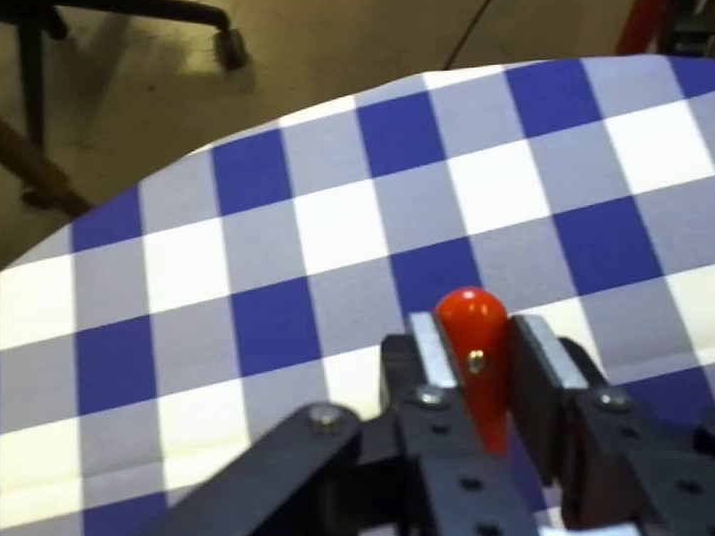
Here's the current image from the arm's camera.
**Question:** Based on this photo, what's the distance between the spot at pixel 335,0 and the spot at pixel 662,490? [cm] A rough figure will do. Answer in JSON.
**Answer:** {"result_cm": 142}

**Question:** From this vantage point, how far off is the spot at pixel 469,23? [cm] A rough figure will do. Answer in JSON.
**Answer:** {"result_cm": 133}

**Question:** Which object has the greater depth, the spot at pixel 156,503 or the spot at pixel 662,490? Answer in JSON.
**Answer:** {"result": "spot at pixel 156,503"}

